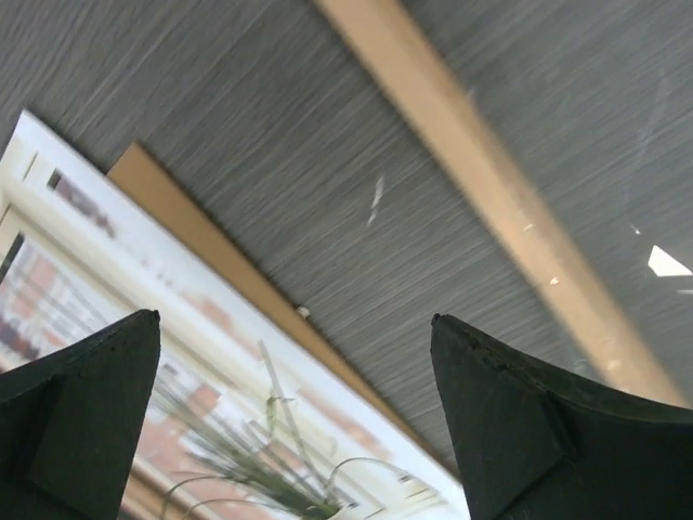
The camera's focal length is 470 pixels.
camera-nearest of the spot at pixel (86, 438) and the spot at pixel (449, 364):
the spot at pixel (86, 438)
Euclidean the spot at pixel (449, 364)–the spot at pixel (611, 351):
13.4 cm
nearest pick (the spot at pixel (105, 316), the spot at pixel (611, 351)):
the spot at pixel (611, 351)
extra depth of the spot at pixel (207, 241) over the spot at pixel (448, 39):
5.1 cm
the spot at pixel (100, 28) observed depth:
19.7 cm
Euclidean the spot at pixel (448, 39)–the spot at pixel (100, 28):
14.9 cm
